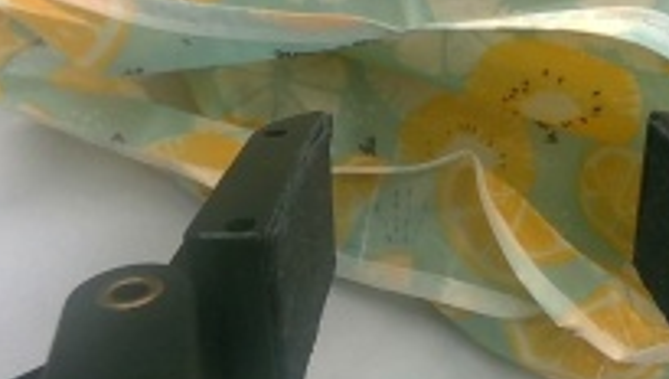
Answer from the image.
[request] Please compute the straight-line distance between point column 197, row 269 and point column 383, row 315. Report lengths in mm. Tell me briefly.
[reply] roughly 143 mm
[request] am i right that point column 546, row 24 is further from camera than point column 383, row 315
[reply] no
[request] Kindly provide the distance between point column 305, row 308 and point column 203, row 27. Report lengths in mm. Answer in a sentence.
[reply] They're about 108 mm apart.
